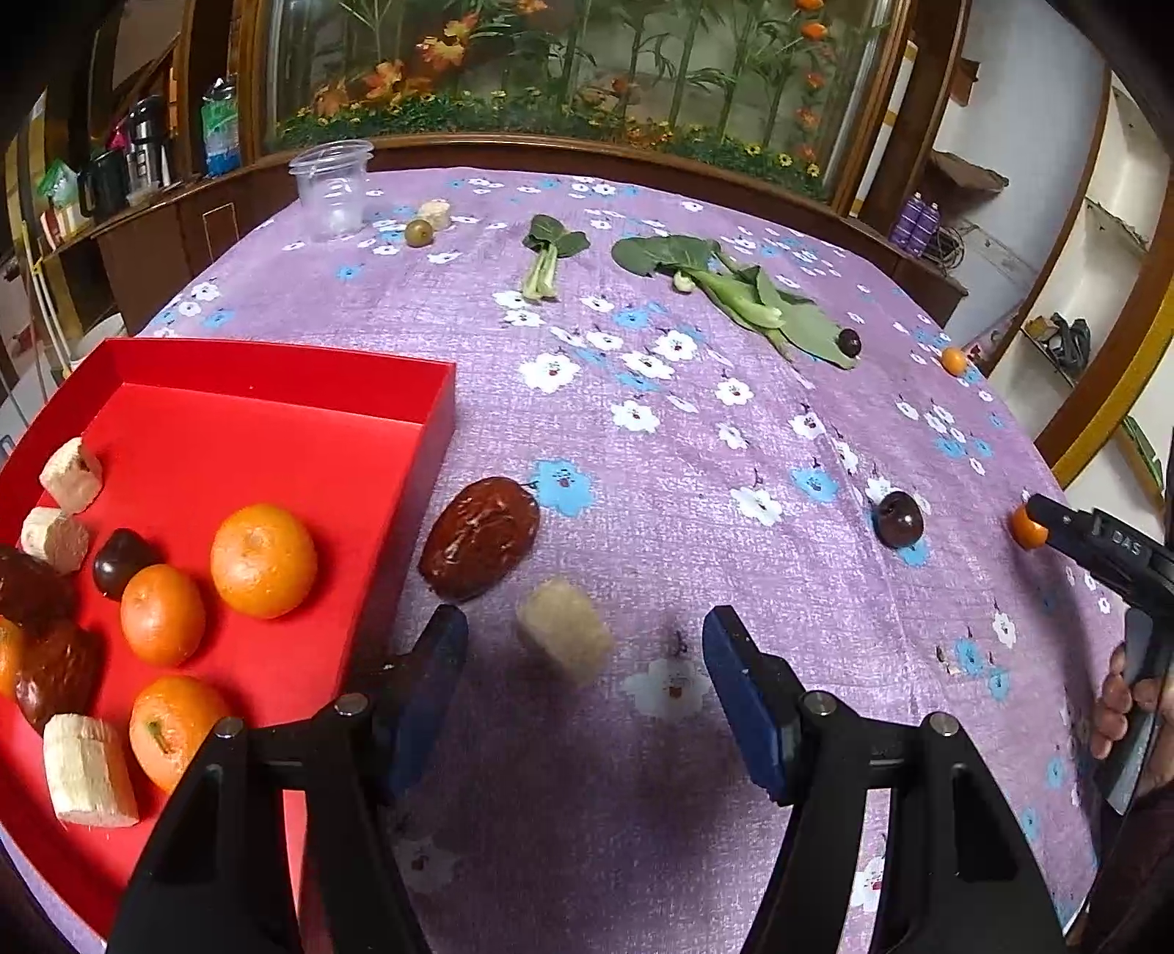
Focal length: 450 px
<question>quick depth q: does the orange at (263, 551) need to go farther from the cam or closer to the cam to get to the shallow red cardboard tray at (295, 428)?
A. farther B. closer</question>
<answer>A</answer>
<question>Given the location of the shallow red cardboard tray at (295, 428), what camera-frame translation (left/right, up/down, forward/back) would bring the wrinkled red-brown date at (483, 534) to it?
A. left 10 cm, then down 4 cm, then forward 3 cm B. right 10 cm, then up 4 cm, then forward 3 cm C. left 10 cm, then up 4 cm, then forward 3 cm D. right 10 cm, then down 4 cm, then forward 3 cm</question>
<answer>C</answer>
<question>Please say whether the wrinkled red-brown date appears left or right of the orange at (263, 551) in the photo.
A. left B. right</question>
<answer>B</answer>
<question>Is the wrinkled red-brown date more than 1 cm wide from edge to edge?
A. No B. Yes</question>
<answer>B</answer>
